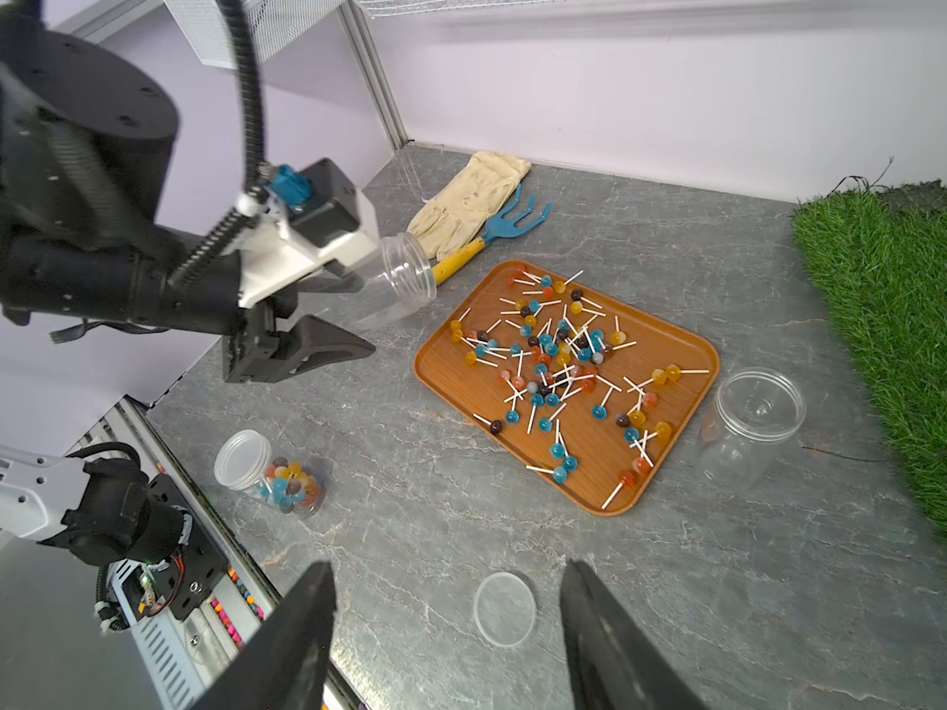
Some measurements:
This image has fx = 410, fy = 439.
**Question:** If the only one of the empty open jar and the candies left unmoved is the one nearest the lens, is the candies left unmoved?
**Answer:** No

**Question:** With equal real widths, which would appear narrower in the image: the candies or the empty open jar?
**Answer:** The candies

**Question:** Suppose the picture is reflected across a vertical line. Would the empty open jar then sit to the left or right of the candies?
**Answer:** Left

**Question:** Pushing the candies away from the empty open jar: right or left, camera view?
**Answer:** Left

